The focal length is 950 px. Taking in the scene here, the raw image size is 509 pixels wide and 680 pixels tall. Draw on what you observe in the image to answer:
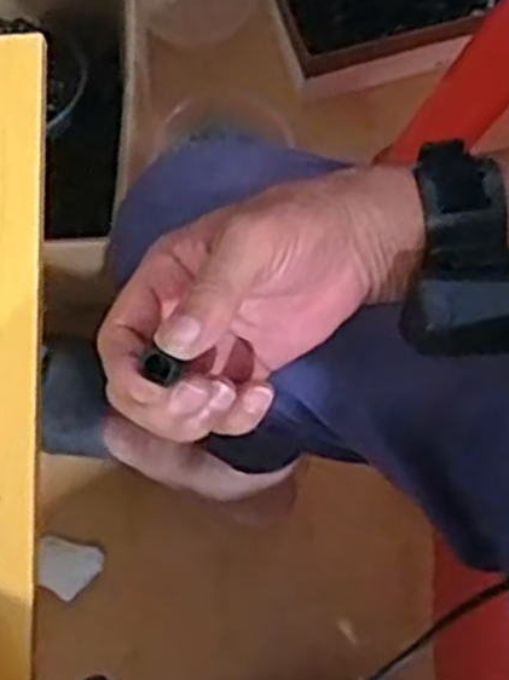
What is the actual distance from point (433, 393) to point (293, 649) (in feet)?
1.599

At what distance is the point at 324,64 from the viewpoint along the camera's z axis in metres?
0.933

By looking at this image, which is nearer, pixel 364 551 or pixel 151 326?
pixel 151 326

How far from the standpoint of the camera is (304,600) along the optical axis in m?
0.900

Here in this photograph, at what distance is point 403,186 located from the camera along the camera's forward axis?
425 millimetres

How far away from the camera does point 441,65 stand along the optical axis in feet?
3.157

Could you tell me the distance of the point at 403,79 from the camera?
0.981 metres

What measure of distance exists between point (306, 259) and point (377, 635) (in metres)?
0.576

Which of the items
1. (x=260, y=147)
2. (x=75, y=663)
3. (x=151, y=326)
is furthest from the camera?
(x=75, y=663)

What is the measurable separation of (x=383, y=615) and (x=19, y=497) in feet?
1.740

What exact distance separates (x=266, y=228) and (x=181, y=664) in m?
0.594

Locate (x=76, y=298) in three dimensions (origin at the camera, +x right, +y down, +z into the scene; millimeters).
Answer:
(-174, -41, 926)

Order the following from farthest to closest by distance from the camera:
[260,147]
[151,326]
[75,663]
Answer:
[75,663] > [260,147] > [151,326]

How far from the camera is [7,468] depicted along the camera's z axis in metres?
0.439

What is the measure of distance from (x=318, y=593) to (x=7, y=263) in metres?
0.544

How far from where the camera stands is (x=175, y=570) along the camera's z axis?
0.898 metres

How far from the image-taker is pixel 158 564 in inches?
35.39

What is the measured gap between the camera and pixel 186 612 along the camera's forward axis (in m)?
0.892

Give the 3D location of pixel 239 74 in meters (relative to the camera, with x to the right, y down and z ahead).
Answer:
(-0.016, -0.288, 1.009)

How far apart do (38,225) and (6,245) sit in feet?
0.059

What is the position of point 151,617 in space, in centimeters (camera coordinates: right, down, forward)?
(-9.3, 24.2, 88.5)

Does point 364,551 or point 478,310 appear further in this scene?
point 364,551
